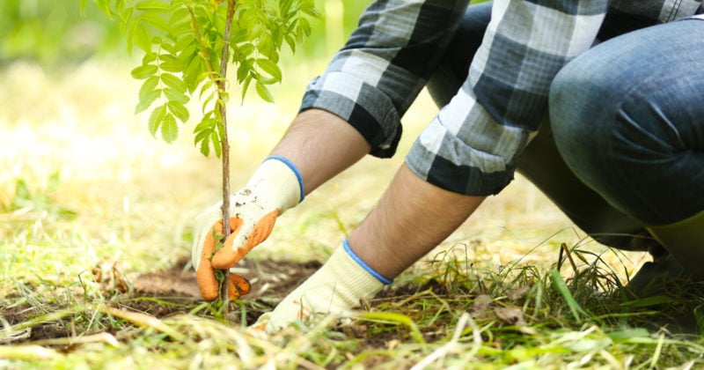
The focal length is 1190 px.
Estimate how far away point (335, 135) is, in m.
1.56
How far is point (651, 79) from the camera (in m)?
1.30
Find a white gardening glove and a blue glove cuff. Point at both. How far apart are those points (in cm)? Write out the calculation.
White gardening glove: pixel (244, 222), depth ≈ 145.3 cm
Blue glove cuff: pixel (365, 264), depth ≈ 141.5 cm
Offset in the image plane ≈ 15.6 cm
Depth offset = 145.3 - 141.5 = 3.8 cm
Total distance = √(offset in the image plane² + depth offset²) = √(15.6² + 3.8²) = 16.1 cm
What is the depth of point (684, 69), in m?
1.31
